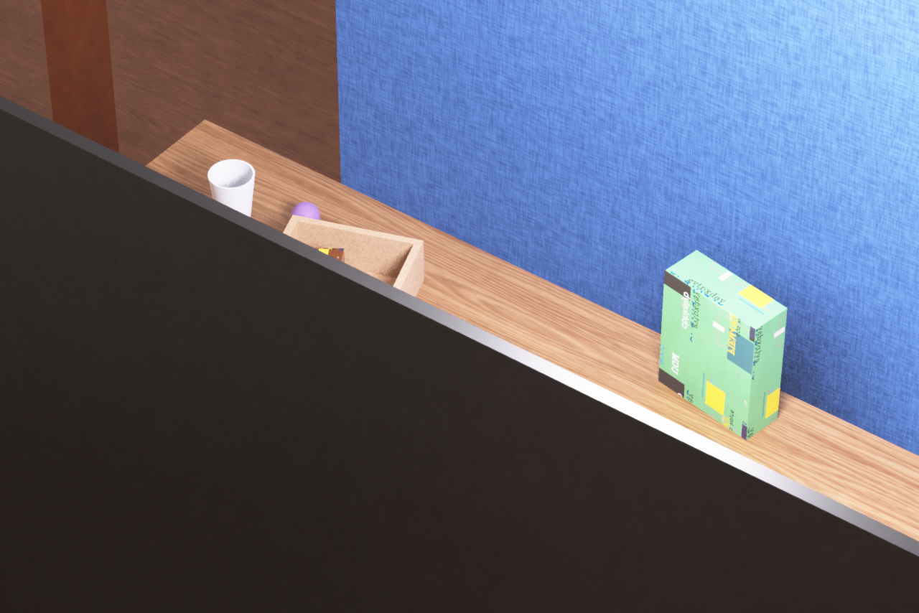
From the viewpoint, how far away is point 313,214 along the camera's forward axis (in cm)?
477.0

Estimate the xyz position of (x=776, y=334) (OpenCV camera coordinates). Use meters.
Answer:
(0.429, 0.037, 4.370)

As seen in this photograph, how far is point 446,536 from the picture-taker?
3991 mm

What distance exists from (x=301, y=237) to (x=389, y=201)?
2.283 ft

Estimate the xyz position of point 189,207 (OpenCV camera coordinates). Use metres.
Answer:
(-0.330, -0.121, 3.939)

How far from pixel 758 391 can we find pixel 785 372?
2.067ft

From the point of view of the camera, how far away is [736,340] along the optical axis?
14.323 feet

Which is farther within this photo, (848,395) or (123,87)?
(123,87)

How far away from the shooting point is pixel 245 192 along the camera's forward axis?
15.580 feet

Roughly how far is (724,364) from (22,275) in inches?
37.75

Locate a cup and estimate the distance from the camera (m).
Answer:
(232,184), 4.807 m

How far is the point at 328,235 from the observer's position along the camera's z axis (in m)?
4.70

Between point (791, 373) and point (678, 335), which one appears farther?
point (791, 373)

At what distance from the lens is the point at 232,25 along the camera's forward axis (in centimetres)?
673.3

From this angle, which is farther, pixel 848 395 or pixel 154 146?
pixel 154 146

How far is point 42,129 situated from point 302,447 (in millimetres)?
515

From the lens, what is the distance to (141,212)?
4.01 metres

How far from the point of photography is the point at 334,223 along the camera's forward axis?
15.393ft
